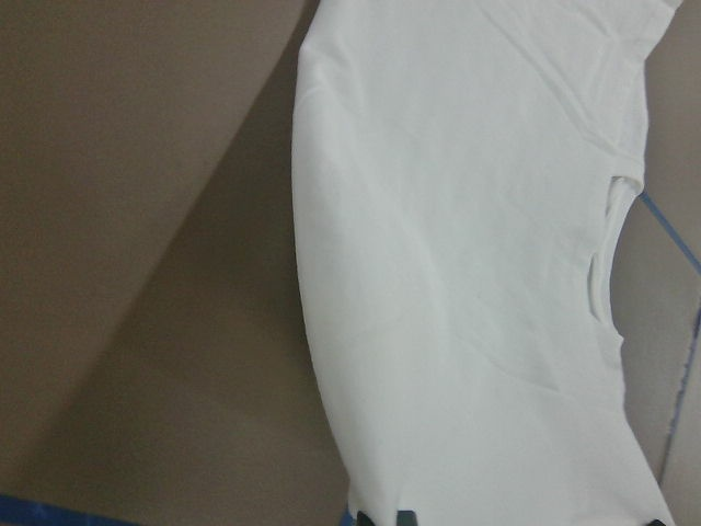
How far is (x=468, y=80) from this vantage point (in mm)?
330

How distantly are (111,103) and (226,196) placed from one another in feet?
0.20

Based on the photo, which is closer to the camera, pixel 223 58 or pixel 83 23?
pixel 83 23

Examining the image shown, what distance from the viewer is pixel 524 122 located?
1.186 feet

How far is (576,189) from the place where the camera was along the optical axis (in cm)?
39.3

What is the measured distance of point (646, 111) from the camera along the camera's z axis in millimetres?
472

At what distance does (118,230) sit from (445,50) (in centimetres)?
22.3

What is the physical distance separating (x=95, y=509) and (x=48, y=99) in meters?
0.17

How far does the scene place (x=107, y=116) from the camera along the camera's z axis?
0.21 m

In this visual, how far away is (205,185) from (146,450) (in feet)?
0.39

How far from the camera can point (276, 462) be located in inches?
10.05

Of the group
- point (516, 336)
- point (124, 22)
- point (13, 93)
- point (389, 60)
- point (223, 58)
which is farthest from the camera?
point (516, 336)

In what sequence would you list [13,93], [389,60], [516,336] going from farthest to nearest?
[516,336] > [389,60] > [13,93]

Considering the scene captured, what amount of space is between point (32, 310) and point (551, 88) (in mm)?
363

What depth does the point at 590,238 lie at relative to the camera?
15.78 inches

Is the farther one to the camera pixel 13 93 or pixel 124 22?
pixel 124 22

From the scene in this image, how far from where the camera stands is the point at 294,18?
0.26 meters

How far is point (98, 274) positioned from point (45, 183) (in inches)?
1.58

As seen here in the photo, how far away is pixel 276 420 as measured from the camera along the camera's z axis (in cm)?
25.5

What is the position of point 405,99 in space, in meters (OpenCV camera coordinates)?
(0.032, -0.098, 0.299)

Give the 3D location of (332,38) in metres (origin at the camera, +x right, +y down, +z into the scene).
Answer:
(-0.010, -0.121, 0.272)

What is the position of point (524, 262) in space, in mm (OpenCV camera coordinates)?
(121, -3, 356)

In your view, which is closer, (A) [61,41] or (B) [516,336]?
(A) [61,41]
